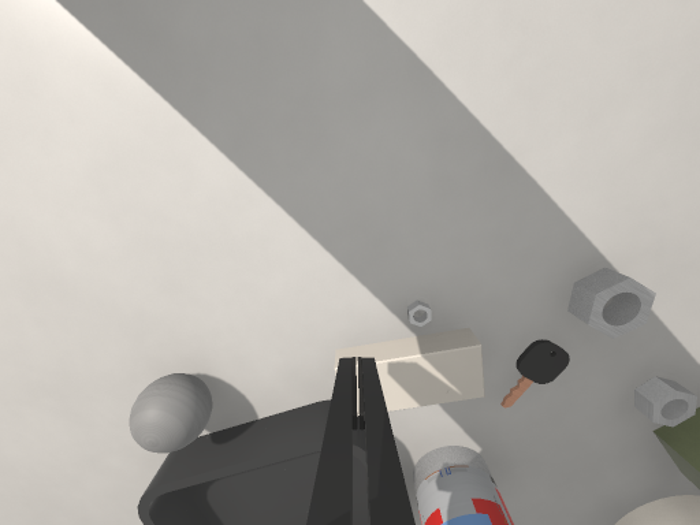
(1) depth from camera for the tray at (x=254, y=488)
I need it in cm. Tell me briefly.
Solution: The tray at (x=254, y=488) appears at a camera distance of 22.6 cm.
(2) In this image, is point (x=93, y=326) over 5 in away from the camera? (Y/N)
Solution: Y
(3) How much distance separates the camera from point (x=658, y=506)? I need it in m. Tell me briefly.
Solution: From the viewpoint of this photo, point (x=658, y=506) is 0.229 m away.
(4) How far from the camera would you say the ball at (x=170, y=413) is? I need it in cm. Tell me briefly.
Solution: The ball at (x=170, y=413) appears at a camera distance of 16.2 cm.
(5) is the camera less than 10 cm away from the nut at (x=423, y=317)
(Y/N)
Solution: N
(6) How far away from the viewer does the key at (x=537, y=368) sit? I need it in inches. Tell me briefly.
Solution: Relative to the camera, the key at (x=537, y=368) sits at a depth of 7.5 in.
